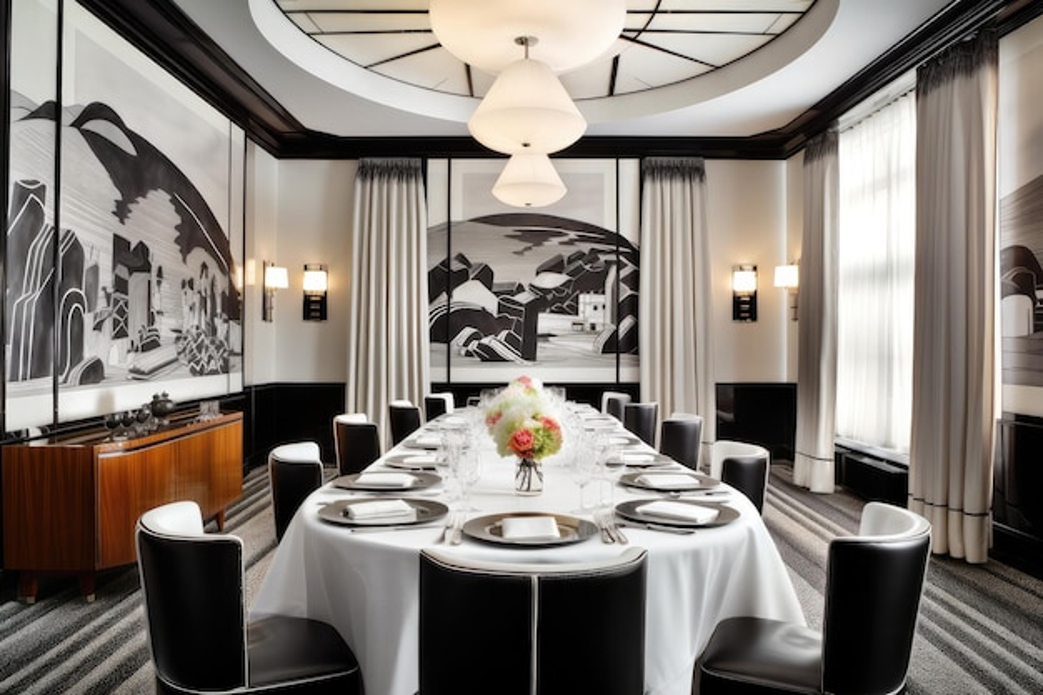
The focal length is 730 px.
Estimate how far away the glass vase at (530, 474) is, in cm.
266.2
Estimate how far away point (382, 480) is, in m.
2.744
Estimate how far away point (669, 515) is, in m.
2.182
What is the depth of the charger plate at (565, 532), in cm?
204.9
